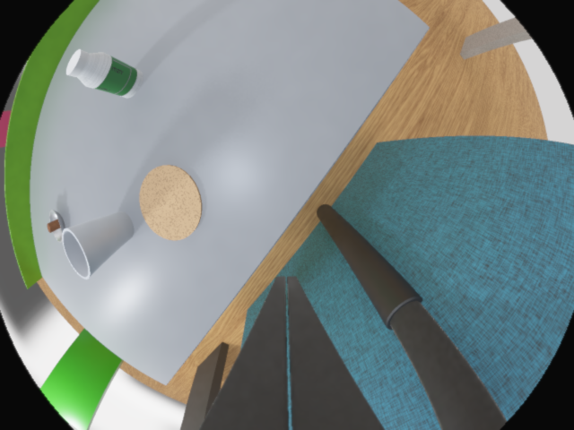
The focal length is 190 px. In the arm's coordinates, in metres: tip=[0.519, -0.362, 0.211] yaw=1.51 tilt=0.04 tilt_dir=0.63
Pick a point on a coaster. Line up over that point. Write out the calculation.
Coaster: pixel (170, 202)
Going straight down, the gripper lands at: (281, 205)
Offset right in the picture ~ -0.144 m
Offset up in the picture ~ 0.009 m
Picture right, in the arm's axes = (cos(yaw), sin(yaw)) = (cos(1.51), sin(1.51)) = (0.061, 0.998)
Picture up, in the arm's axes = (-sin(yaw), cos(yaw)) = (-0.998, 0.061)
Move = offset right * picture right + offset up * picture up = -0.144 * (0.061, 0.998) + 0.009 * (-0.998, 0.061) = (-0.018, -0.143) m
Target = tip + move = (0.519, -0.362) + (-0.018, -0.143) = (0.501, -0.505) m
Length of the move = sqrt((-0.018)**2 + (-0.143)**2) = 0.144 m
Lined up before moving (within 0.02 m)? 0.144 >= 0.02, so no
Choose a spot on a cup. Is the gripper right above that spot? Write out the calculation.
Cup: pixel (96, 241)
Going straight down, the gripper lands at: (281, 205)
Offset right in the picture ~ -0.223 m
Offset up in the picture ~ -0.015 m
Picture right, in the arm's axes = (cos(yaw), sin(yaw)) = (cos(1.51), sin(1.51)) = (0.061, 0.998)
Picture up, in the arm's axes = (-sin(yaw), cos(yaw)) = (-0.998, 0.061)
Move = offset right * picture right + offset up * picture up = -0.223 * (0.061, 0.998) + (-0.015) * (-0.998, 0.061) = (0.001, -0.223) m
Target = tip + move = (0.519, -0.362) + (0.001, -0.223) = (0.520, -0.585) m
Length of the move = sqrt(0.001**2 + (-0.223)**2) = 0.223 m
Lined up (within 0.02 m)? 0.223 >= 0.02, so no
